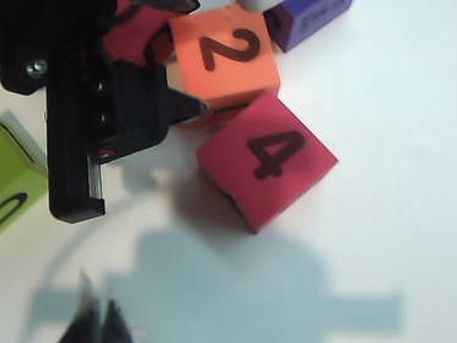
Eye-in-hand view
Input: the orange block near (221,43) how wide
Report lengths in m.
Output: 0.049 meters
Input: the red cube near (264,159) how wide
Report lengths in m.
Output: 0.051 meters
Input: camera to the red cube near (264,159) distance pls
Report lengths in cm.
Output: 27.8 centimeters
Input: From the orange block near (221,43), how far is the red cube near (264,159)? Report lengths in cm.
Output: 6.6 centimeters
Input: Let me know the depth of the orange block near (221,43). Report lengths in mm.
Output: 300 millimeters
